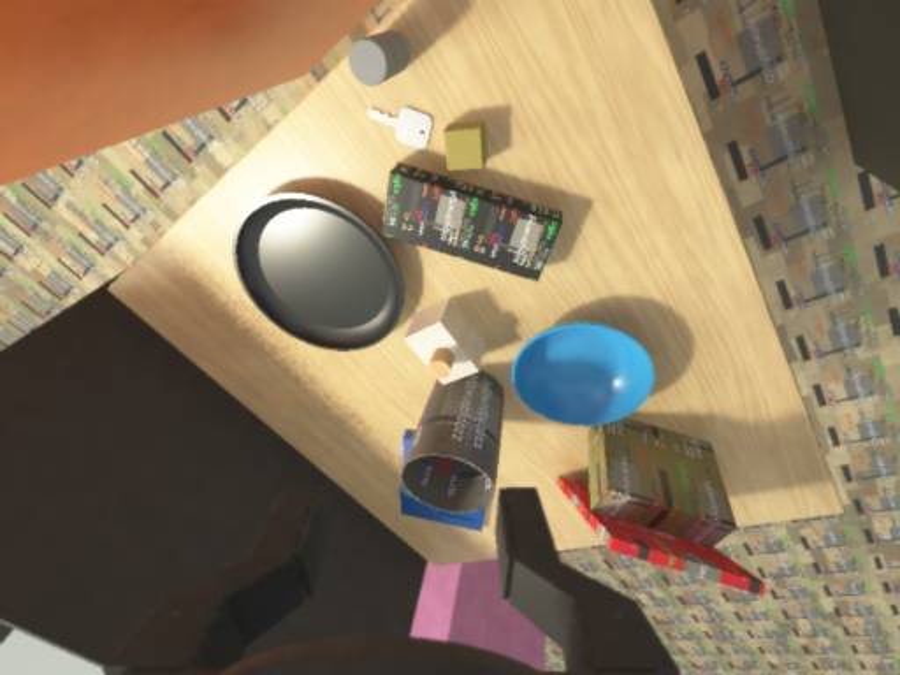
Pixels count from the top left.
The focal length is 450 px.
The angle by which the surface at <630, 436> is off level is 90°.
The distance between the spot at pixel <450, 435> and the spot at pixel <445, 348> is 3.4 inches.
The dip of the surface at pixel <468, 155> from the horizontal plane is 0°.
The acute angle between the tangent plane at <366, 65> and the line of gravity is 90°.
